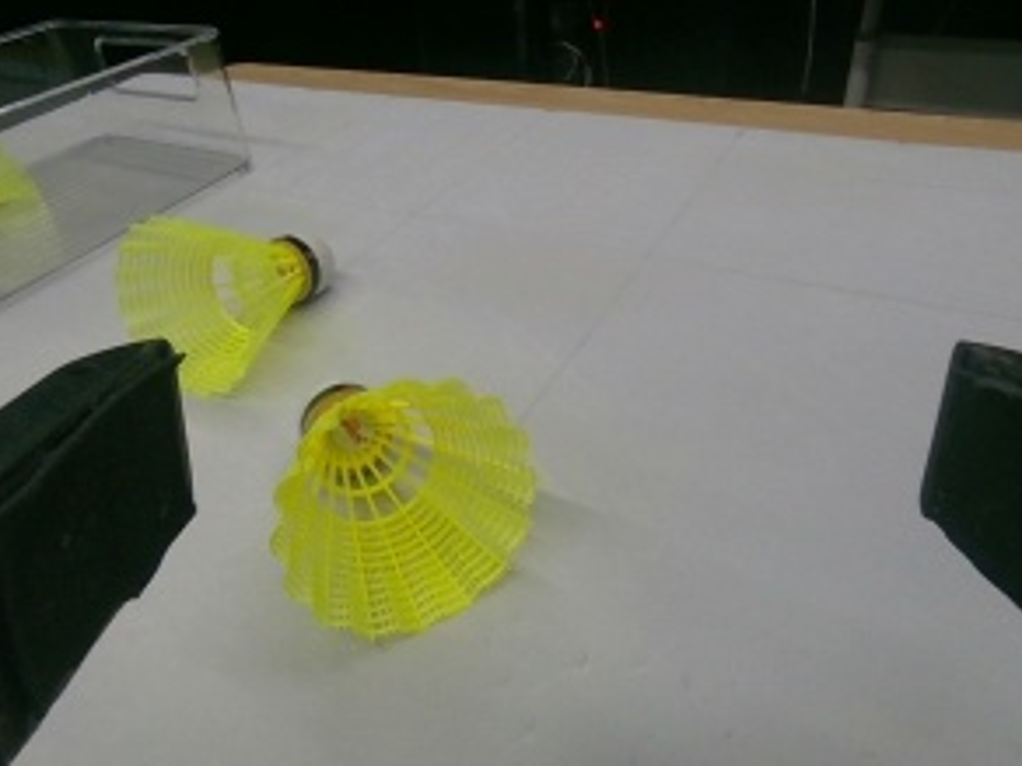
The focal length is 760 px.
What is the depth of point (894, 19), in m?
1.42
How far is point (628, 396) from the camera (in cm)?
24.5
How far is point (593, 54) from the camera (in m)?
1.73
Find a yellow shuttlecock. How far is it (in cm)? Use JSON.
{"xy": [407, 484], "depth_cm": 21.1}
